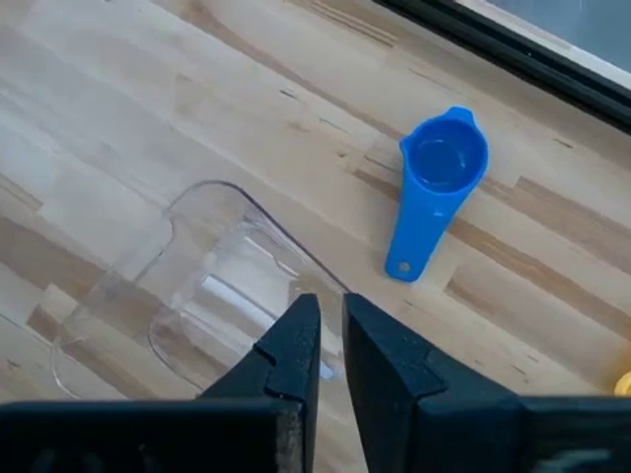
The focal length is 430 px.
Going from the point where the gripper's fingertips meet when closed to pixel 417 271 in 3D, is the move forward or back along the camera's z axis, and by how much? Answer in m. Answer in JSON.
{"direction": "forward", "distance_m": 0.235}

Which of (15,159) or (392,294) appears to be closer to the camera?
(392,294)

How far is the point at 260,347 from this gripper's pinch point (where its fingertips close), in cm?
3.9

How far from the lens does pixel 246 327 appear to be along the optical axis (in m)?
0.36

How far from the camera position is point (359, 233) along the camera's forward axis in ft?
1.18

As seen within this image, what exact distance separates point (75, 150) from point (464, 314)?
37.2 cm

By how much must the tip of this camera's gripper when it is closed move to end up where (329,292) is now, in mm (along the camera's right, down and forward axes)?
(6, 28, 247)

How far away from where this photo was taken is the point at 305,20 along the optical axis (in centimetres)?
37.5

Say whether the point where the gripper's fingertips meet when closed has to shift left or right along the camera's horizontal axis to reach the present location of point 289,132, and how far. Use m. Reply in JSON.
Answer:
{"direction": "left", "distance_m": 0.027}

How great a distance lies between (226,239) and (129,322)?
4.46 inches

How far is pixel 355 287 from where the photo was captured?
35.6 cm

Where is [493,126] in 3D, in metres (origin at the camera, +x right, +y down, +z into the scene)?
(0.146, -0.090, 0.358)

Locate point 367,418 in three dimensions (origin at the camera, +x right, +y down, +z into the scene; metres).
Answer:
(0.010, 0.036, 0.084)

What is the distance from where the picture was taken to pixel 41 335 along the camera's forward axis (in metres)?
0.37

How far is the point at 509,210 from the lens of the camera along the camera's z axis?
1.156 feet

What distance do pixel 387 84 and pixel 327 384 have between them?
0.842 feet

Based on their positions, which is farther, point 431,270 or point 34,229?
point 34,229

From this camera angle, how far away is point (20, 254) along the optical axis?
0.38 meters

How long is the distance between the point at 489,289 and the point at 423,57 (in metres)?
0.20

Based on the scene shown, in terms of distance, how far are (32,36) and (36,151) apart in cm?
11.4

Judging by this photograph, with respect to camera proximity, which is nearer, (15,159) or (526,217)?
(526,217)

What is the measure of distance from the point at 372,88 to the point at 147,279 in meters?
0.26

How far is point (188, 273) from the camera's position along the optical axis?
1.199ft

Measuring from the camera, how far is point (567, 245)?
0.35m

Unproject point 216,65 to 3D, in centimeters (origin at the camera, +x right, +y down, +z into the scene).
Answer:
(-8.9, -15.4, 37.8)
